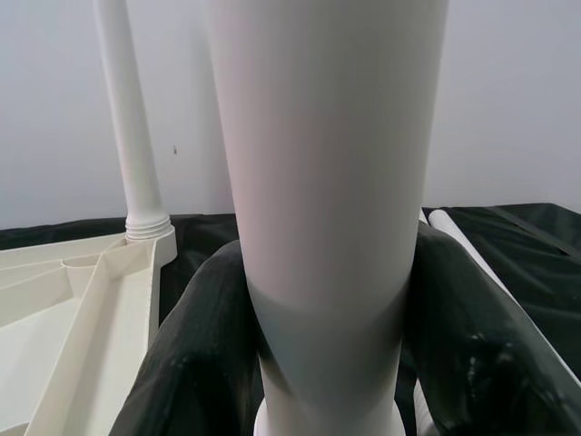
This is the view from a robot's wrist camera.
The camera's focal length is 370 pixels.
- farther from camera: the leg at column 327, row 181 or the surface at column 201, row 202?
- the surface at column 201, row 202
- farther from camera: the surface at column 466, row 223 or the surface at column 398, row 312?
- the surface at column 466, row 223
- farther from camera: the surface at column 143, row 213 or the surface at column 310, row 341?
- the surface at column 143, row 213
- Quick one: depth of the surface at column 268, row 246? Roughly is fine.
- approx. 6cm
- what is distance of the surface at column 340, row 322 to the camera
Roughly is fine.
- approx. 7cm
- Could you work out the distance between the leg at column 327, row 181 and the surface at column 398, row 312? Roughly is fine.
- approx. 3cm
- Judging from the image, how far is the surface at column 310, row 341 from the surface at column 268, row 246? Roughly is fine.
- approx. 2cm
